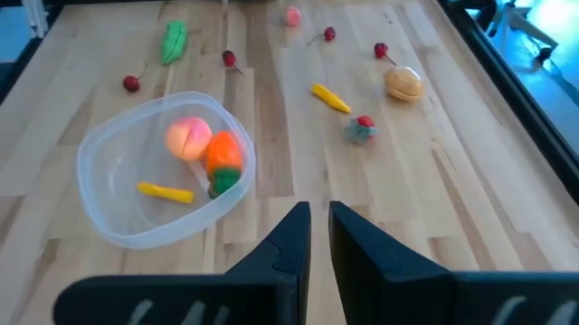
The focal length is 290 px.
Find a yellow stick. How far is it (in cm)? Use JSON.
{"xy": [166, 191], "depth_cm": 32.8}
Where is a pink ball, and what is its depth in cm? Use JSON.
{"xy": [185, 136], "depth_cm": 32.5}
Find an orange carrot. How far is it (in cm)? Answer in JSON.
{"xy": [222, 154], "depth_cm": 32.0}
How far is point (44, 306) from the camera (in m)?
0.27
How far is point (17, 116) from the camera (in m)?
0.40
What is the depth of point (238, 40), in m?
0.50
